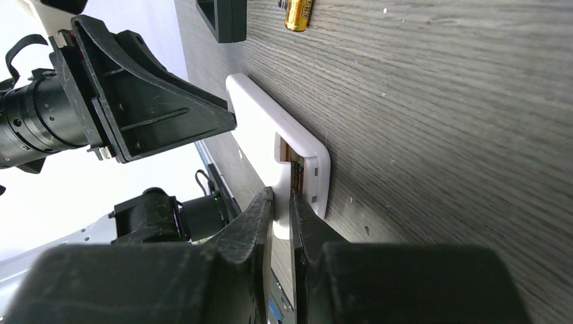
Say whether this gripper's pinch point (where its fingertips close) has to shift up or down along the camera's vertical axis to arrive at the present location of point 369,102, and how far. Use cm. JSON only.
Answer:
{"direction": "up", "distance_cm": 3.9}

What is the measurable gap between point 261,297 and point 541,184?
7.9 cm

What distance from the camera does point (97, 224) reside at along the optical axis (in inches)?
15.22

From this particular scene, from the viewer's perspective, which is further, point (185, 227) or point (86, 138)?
point (185, 227)

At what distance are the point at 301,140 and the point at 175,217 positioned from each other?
0.328 meters

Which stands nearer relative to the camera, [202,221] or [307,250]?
[307,250]

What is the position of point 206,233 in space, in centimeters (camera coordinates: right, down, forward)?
(-11.9, 10.3, 42.5)

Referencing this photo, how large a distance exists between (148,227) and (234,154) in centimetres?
15.5

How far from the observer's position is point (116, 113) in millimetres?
203

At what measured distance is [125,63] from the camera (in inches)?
7.58

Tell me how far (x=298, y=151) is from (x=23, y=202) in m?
0.716

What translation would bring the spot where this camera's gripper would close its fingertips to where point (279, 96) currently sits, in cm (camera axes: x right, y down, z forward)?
(-0.2, -5.8, 3.3)

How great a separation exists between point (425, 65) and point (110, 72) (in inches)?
7.94

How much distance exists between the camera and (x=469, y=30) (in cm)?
7.0

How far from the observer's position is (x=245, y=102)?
7.81 inches

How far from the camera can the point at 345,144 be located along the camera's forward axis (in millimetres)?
129

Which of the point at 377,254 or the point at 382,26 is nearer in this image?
the point at 377,254

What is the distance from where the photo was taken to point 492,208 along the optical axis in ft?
0.246

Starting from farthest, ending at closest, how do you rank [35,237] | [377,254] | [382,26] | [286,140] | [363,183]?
1. [35,237]
2. [286,140]
3. [363,183]
4. [382,26]
5. [377,254]

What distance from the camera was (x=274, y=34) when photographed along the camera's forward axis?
16.8cm

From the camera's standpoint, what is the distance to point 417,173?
95 mm

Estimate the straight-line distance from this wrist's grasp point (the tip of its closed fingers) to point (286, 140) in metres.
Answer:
0.029

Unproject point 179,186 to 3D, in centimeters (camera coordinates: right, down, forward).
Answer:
(-27.8, 6.0, 74.4)

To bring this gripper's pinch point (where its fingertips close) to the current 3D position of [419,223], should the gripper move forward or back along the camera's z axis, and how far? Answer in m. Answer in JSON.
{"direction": "back", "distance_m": 0.050}

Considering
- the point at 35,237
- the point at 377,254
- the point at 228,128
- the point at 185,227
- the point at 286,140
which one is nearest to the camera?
the point at 377,254

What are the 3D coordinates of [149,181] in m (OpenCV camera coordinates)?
(-0.334, 0.044, 0.702)

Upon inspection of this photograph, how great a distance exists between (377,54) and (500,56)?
4.0 cm
